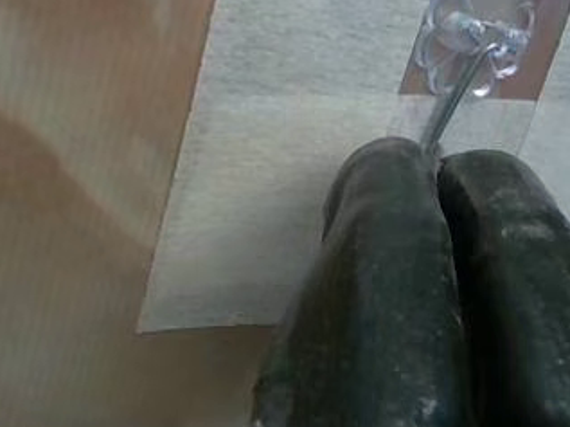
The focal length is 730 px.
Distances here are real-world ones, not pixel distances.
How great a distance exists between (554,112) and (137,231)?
3.08 inches

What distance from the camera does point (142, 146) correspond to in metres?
0.098

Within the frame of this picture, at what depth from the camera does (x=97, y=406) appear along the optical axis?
119 mm

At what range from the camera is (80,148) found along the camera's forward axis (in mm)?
95

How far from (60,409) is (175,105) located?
0.051 m

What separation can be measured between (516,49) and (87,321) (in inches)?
3.13

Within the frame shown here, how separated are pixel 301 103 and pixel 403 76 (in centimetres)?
1.8

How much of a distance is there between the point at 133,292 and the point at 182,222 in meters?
0.013

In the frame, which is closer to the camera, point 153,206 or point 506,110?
point 153,206

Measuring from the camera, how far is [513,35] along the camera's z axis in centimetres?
11.6

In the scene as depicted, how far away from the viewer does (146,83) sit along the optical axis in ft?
0.308

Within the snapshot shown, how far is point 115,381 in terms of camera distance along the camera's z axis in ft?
0.386

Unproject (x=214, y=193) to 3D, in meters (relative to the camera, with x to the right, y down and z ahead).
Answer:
(-0.010, -0.003, 0.107)

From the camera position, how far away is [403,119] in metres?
0.114

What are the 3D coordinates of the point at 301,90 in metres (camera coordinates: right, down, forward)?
(0.002, -0.018, 0.103)

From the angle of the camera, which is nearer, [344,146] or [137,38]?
[137,38]

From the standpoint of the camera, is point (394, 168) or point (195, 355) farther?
point (195, 355)

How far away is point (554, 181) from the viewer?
142 mm

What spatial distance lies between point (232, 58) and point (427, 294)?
0.048m

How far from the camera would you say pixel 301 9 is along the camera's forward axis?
0.316 feet

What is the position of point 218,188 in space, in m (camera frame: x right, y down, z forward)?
(-0.009, -0.004, 0.106)
